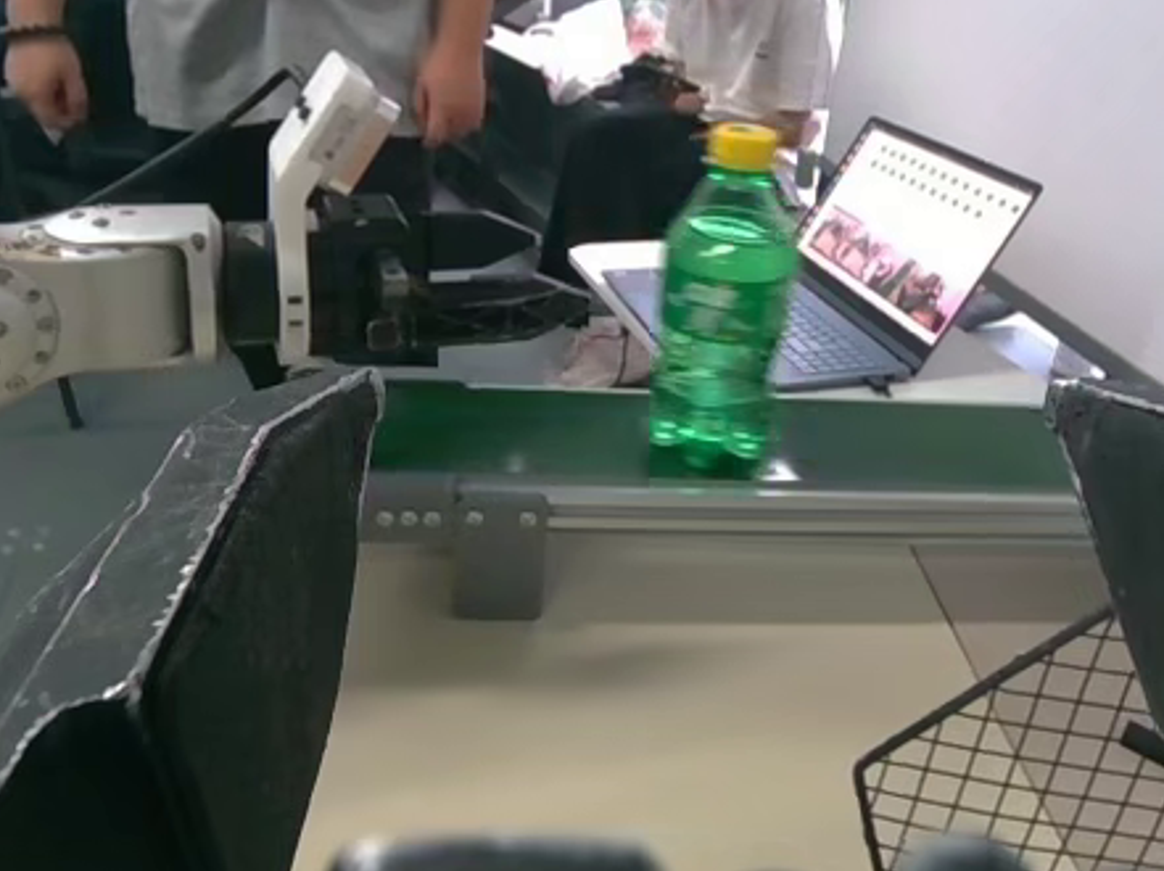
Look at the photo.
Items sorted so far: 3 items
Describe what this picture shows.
Between the open dark jaws of a gripper, a green bottle with a yellow cap stands on a green conveyor-like surface, with a white robot arm to the left, an open laptop behind and people in the background.

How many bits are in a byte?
Eight bits

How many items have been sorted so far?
3 items

What is the longest dimension of the bottle seen at 719,307 in cm?
About 16.7 centimeters.

How far is the bottle seen at 719,307 from me, looking through this camera in cm?
Around 46.7 centimeters.

Can I get the width of the bottle seen at 719,307 in cm?
That'd be about 5.9 centimeters.

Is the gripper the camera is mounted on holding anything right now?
No, its jaws are open with nothing held between them.

